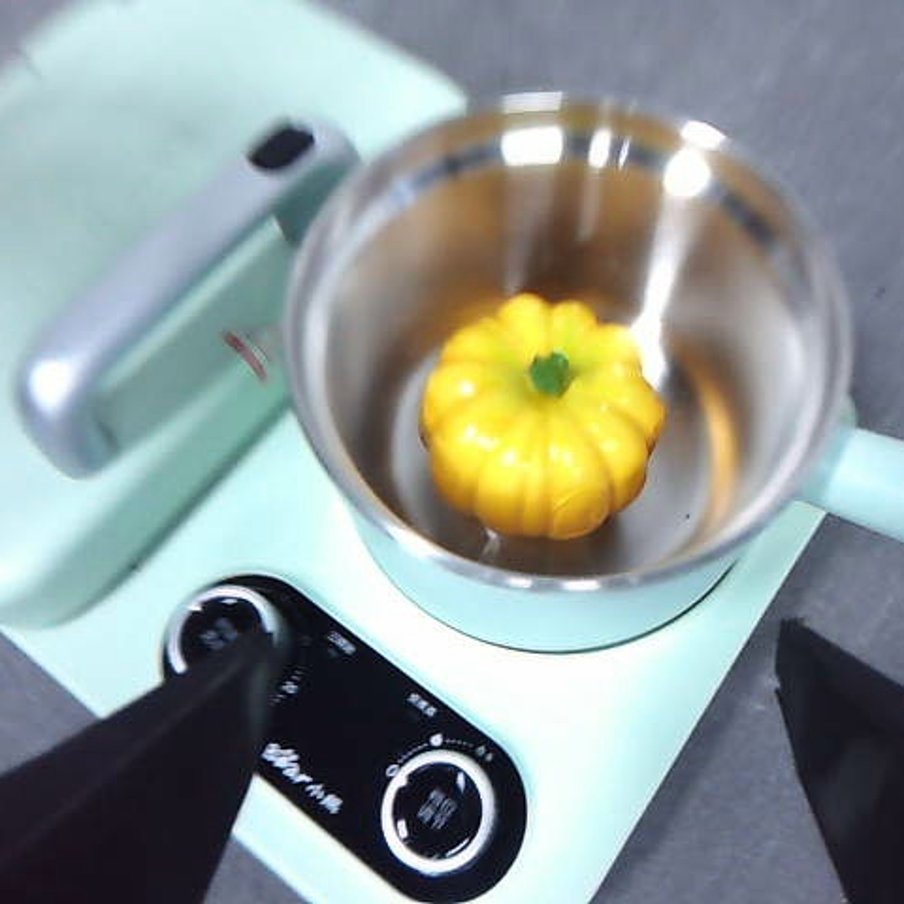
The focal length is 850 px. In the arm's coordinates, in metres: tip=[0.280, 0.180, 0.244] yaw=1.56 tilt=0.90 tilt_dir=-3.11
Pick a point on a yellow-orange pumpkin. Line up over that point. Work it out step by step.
Yellow-orange pumpkin: at (543, 435)
Going straight down, the gripper lands at: (546, 807)
Error right in the image ≈ 0.000 m
Error up in the image ≈ 0.097 m
Image right, in the arm's axes = (cos(yaw), sin(yaw)) = (cos(1.56), sin(1.56)) = (0.011, 1.000)
Image up, in the arm's axes = (-sin(yaw), cos(yaw)) = (-1.000, 0.011)
Move = error right × image right + error up × image up = 0.000 × (0.011, 1.000) + 0.097 × (-1.000, 0.011) = (-0.097, 0.001) m
New position = tip + move = (0.280, 0.180) + (-0.097, 0.001) = (0.183, 0.181) m
Distance to move = √((-0.097)² + 0.001²) = 0.097 m
Lined up before moving (within 0.02 m)? 0.097 ≥ 0.02, so no
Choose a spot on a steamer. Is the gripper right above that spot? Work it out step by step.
Steamer: at (565, 358)
Going straight down, the gripper lands at: (546, 807)
Error right in the image ≈ 0.007 m
Error up in the image ≈ 0.119 m
Image right, in the arm's axes = (cos(yaw), sin(yaw)) = (cos(1.56), sin(1.56)) = (0.011, 1.000)
Image up, in the arm's axes = (-sin(yaw), cos(yaw)) = (-1.000, 0.011)
Move = error right × image right + error up × image up = 0.007 × (0.011, 1.000) + 0.119 × (-1.000, 0.011) = (-0.119, 0.008) m
New position = tip + move = (0.280, 0.180) + (-0.119, 0.008) = (0.161, 0.188) m
Distance to move = √((-0.119)² + 0.008²) = 0.119 m
Lined up (within 0.02 m)? 0.119 ≥ 0.02, so no
